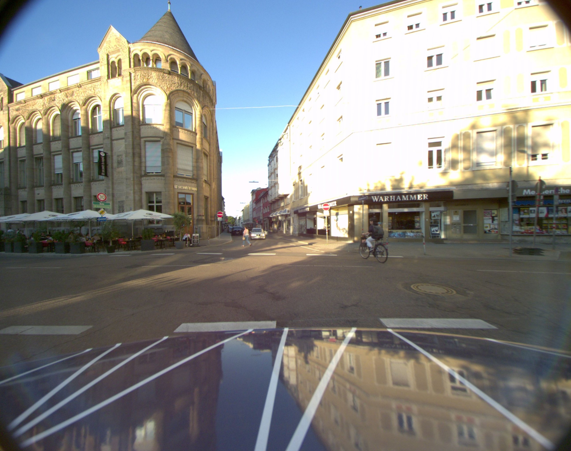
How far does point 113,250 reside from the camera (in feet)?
44.6

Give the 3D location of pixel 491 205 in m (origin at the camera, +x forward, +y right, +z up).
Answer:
(14.00, 14.29, 1.56)

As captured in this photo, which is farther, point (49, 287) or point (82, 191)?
point (82, 191)

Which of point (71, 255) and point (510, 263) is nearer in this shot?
point (510, 263)

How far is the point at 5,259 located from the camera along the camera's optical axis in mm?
13025

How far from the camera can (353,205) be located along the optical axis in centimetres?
1550

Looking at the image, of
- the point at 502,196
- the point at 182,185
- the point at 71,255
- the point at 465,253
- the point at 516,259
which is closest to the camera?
the point at 516,259

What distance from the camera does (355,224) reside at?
1546 cm

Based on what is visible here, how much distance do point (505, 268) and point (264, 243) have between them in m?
15.7

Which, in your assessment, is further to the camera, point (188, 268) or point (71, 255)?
point (71, 255)

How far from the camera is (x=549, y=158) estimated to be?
12654mm

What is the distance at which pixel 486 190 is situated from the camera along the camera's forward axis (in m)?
13.3

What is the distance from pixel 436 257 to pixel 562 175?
36.3ft

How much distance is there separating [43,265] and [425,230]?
22454mm

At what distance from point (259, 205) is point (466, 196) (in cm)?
5574

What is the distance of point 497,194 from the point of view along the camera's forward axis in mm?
12793

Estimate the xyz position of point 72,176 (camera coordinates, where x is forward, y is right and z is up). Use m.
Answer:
(24.25, -25.92, 6.24)

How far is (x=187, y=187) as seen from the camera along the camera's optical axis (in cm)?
2247

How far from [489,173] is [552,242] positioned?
5537 millimetres

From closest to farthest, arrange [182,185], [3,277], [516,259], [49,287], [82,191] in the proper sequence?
1. [49,287]
2. [3,277]
3. [516,259]
4. [182,185]
5. [82,191]

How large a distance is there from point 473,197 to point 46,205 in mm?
43506

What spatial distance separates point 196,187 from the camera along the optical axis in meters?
23.4

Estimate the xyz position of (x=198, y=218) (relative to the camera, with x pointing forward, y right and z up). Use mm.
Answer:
(23453, -10341, 1127)
